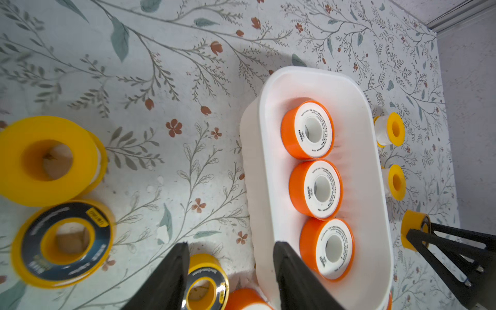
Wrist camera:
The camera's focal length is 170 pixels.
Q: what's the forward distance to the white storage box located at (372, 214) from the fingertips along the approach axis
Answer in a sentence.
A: Depth-wise, along the approach, the white storage box located at (372, 214) lies in front of the fingers by 9.9 cm.
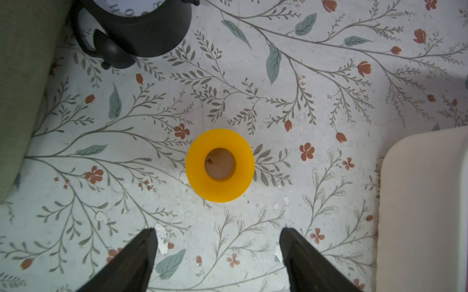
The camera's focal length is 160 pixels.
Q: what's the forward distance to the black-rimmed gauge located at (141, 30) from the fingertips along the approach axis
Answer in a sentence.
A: Depth-wise, along the approach, the black-rimmed gauge located at (141, 30) lies in front of the fingers by 9.1 cm.
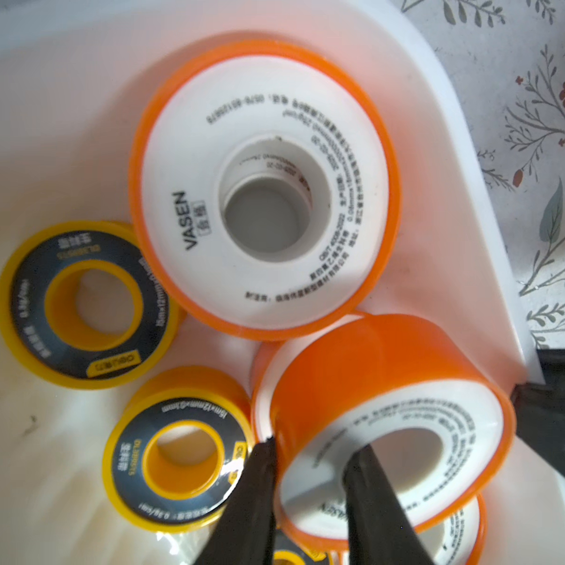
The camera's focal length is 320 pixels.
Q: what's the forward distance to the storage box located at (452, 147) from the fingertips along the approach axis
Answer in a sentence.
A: Depth-wise, along the approach, the storage box located at (452, 147) lies in front of the fingers by 2.7 cm.
